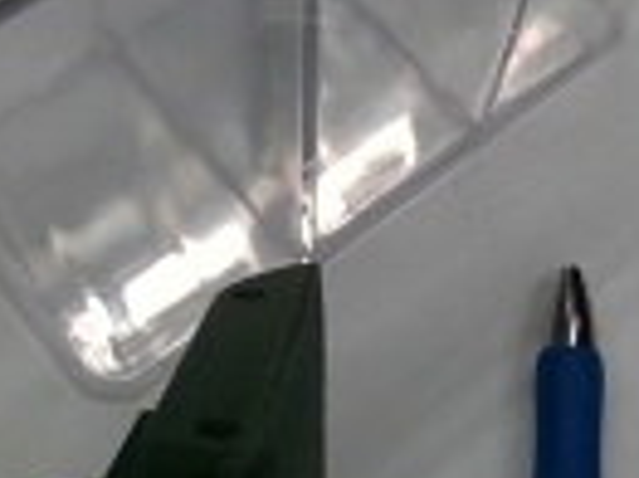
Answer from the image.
> Is the organizer at (187, 26) or the spot at (397, 329) the nearer one?
The organizer at (187, 26).
> how far between the spot at (246, 334) and the organizer at (187, 26)
Give it in meters. Roughly is fine.
0.03 m.
> Please identify which of the spot at (46, 21) and the spot at (221, 95) is nearest the camera.
The spot at (46, 21).
